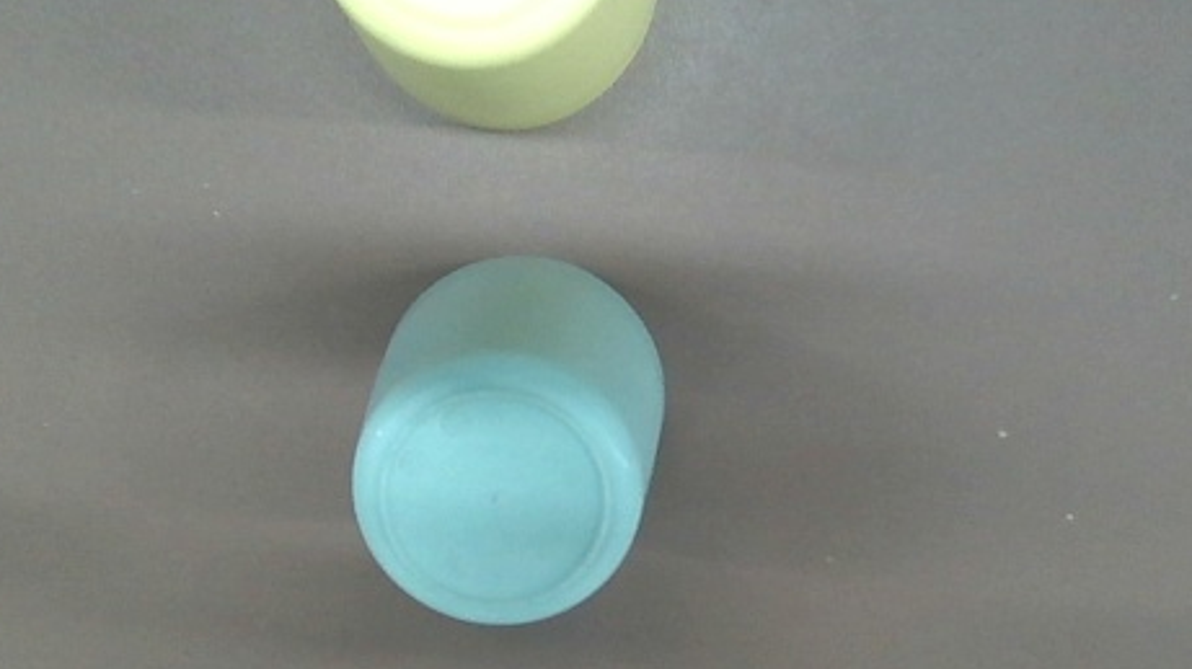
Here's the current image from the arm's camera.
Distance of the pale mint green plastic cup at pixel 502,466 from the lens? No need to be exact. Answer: From where the picture was taken, the pale mint green plastic cup at pixel 502,466 is about 19 centimeters away.
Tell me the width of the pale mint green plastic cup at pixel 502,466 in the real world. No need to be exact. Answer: The width of the pale mint green plastic cup at pixel 502,466 is 6 centimeters.
